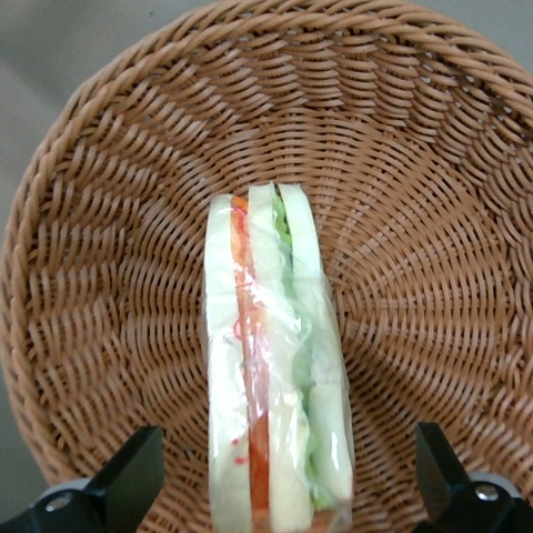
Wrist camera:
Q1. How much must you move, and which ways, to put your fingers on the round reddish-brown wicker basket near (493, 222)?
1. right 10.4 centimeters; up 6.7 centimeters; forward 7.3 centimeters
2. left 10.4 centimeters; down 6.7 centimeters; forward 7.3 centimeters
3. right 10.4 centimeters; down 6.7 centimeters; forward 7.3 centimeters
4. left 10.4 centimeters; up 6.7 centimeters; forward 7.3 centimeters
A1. 1

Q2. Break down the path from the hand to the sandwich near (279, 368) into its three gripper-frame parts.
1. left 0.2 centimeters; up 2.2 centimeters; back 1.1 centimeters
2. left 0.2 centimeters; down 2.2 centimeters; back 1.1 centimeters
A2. 1

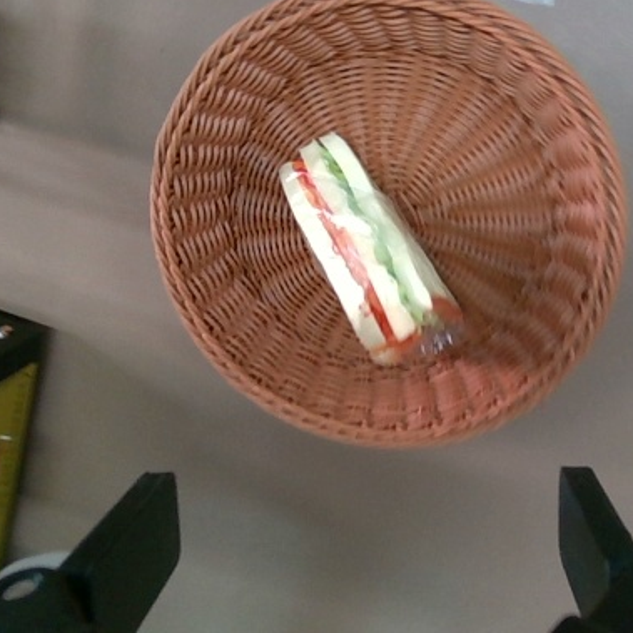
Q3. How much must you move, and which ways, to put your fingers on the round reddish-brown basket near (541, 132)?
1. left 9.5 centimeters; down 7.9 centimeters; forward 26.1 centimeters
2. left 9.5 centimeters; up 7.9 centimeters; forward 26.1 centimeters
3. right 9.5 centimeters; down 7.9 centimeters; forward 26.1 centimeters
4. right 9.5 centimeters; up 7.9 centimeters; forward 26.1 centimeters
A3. 4

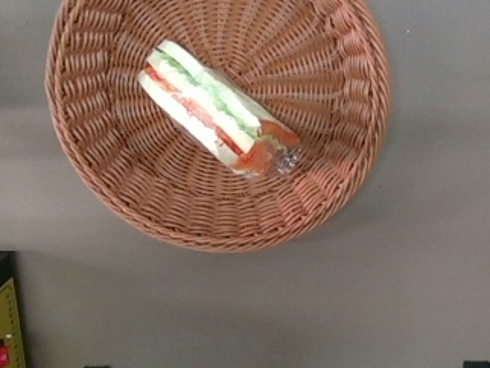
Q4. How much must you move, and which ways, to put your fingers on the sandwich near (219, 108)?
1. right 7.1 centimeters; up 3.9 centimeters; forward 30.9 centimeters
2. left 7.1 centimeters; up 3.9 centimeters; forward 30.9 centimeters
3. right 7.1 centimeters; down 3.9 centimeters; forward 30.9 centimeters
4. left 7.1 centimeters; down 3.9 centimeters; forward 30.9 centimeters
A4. 2

